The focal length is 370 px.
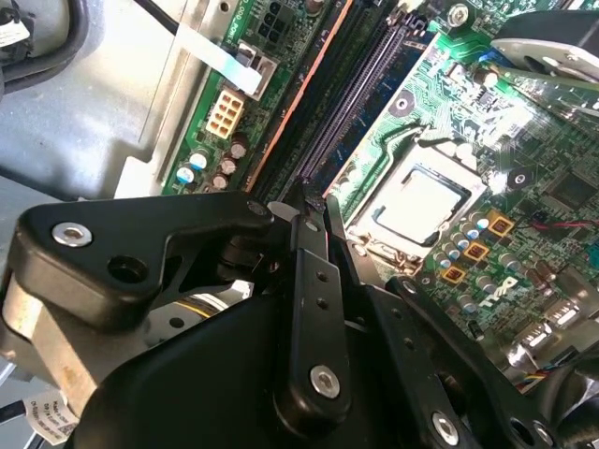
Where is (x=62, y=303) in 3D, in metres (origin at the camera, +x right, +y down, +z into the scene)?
(-0.042, 0.014, 0.065)

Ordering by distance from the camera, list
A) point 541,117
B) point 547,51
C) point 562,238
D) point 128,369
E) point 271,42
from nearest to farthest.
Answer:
point 128,369
point 547,51
point 271,42
point 541,117
point 562,238

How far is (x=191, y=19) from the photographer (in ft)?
0.53

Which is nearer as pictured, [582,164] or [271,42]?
[271,42]

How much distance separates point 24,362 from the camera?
74 millimetres

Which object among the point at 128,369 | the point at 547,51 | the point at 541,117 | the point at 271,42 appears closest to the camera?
the point at 128,369

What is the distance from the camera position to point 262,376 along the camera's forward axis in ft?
0.22

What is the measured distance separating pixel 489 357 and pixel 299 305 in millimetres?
210

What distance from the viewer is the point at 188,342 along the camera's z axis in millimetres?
66

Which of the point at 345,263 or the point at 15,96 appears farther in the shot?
the point at 15,96

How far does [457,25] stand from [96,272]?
0.16 meters

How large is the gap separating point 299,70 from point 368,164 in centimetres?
5.5

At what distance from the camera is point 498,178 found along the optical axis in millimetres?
186

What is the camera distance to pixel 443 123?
17.1 centimetres

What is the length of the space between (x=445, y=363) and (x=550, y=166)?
139mm

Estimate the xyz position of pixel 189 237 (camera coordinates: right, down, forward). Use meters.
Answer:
(-0.026, 0.003, 0.089)

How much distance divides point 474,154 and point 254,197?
0.388 ft

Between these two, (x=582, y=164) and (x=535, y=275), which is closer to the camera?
(x=582, y=164)

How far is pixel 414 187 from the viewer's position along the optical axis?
18.3 cm

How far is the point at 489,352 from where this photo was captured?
0.24m

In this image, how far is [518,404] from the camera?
0.276 feet

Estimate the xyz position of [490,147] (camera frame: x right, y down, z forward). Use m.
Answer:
(0.093, -0.037, 0.178)

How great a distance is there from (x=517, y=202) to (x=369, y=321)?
14.6 cm
